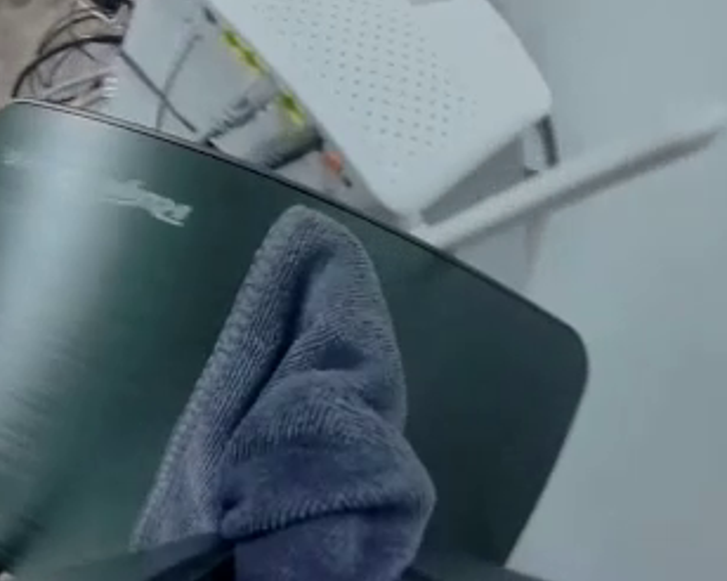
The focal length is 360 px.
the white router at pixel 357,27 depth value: 13.6 cm
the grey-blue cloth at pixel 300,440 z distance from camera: 8.6 cm
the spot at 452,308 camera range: 12.2 cm
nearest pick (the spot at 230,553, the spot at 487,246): The spot at 230,553
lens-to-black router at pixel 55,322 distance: 8.3 cm
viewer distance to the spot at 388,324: 11.2 cm
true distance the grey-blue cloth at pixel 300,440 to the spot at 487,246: 15.0 cm
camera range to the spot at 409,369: 11.5 cm
